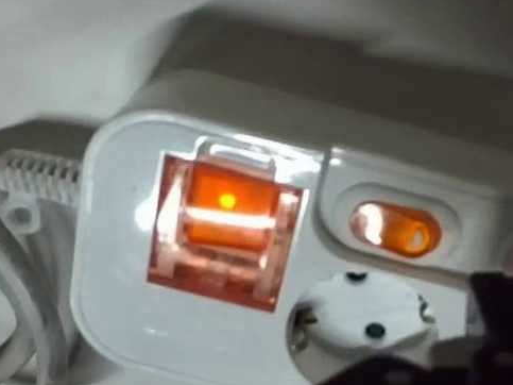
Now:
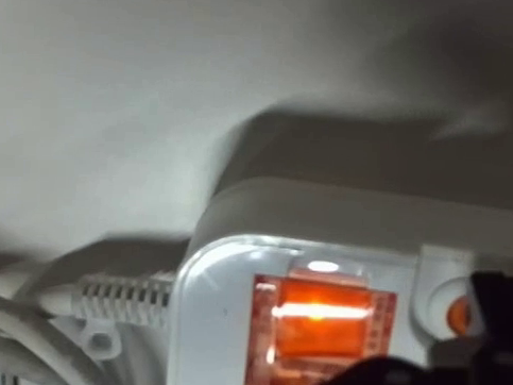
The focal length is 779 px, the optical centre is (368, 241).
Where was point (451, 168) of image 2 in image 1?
[380, 88]
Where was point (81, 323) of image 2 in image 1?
[3, 195]
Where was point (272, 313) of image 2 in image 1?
[180, 195]
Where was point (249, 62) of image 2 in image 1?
out of view
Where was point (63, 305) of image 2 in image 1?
out of view
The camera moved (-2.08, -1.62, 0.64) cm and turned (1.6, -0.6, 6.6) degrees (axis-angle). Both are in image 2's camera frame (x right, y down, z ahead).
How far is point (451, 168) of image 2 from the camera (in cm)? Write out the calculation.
In image 1: (380, 88)
Lens distortion: small
Corrected for the turn = (380, 88) rotated by (-1.6, 0.6, -6.6) degrees = (372, 110)
Shift in x = 372 - 451 = -79 px
Pixels from centre = 372 - 368 = 4 px
Depth = (focal length × move right - pixels from centre × move ahead) / shift = (779 × (-2.08) - 4 × 0.64) / (-79) = (-1620.32 - 2.56) / (-79) = -1622.88 / (-79) = 20.5 cm
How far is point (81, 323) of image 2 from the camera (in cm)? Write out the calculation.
In image 1: (3, 195)
Lens distortion: small
Corrected for the turn = (3, 195) rotated by (-1.6, 0.6, -6.6) degrees = (11, 258)
Shift in x = 11 - 81 = -70 px
Pixels from centre = 11 - 368 = -357 px
Depth = (focal length × move right - pixels from centre × move ahead) / shift = (779 × (-2.08) - (-357) × 0.64) / (-70) = (-1620.32 - (-228.48)) / (-70) = -1391.84 / (-70) = 19.9 cm
